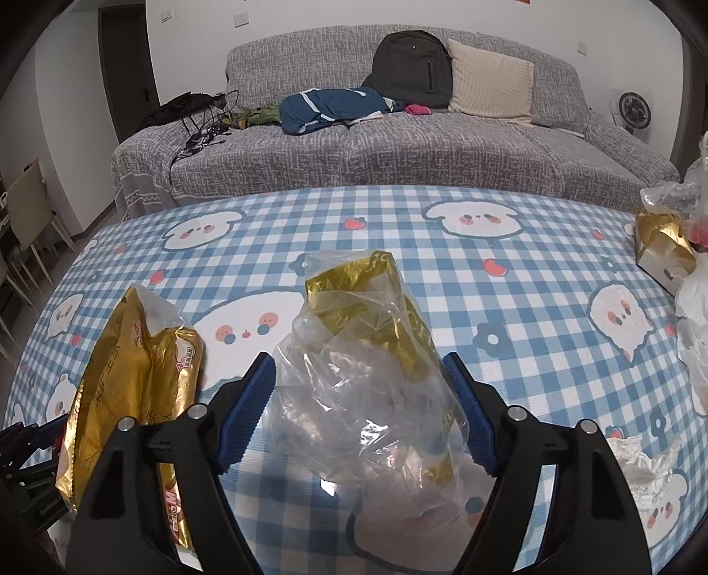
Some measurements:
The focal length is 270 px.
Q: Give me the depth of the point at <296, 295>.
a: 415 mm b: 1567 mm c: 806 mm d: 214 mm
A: d
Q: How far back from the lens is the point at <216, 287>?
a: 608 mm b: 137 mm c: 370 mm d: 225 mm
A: d
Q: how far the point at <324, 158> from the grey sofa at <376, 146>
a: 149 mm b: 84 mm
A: a
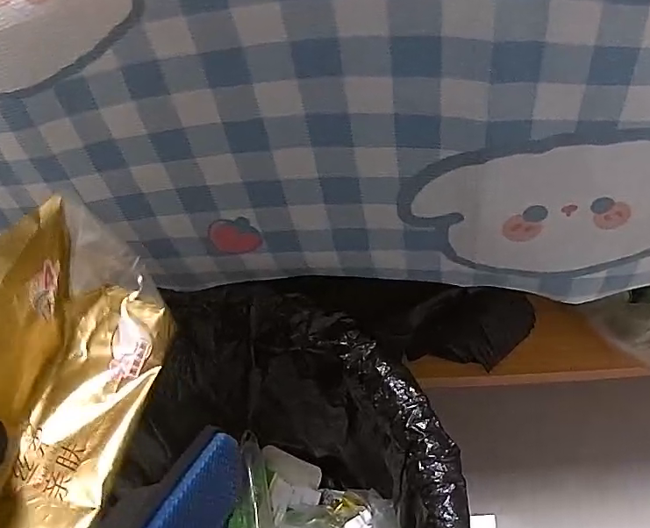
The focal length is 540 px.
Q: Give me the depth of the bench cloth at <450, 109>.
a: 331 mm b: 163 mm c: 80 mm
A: b
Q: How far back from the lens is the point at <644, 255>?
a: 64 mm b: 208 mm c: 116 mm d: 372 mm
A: b
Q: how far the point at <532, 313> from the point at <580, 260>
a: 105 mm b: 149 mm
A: b
